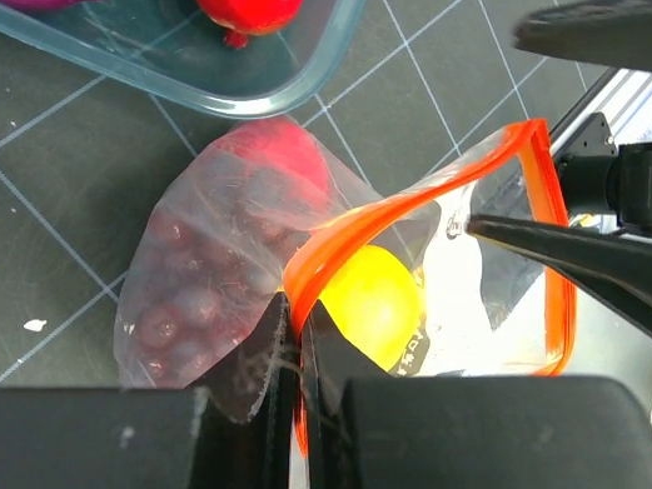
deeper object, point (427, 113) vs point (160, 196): point (427, 113)
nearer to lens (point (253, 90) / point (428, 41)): point (253, 90)
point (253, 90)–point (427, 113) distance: 6.8 in
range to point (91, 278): 12.4 in
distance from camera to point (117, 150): 12.4 in
